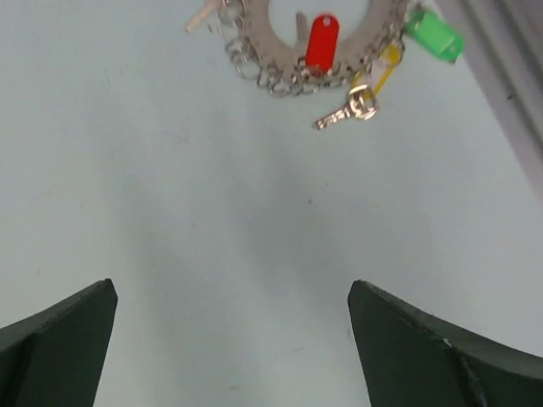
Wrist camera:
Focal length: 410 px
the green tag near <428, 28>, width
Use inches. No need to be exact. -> Best guess: 1 inch.
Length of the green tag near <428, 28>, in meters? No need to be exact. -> Somewhere around 0.05 meters.
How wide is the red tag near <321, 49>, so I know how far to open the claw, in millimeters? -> Approximately 22 millimeters.
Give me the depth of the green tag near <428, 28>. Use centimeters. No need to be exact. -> About 32 centimeters.
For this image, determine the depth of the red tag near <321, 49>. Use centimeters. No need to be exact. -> Close to 34 centimeters.
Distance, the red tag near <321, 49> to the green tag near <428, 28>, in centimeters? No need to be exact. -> It's about 9 centimeters.
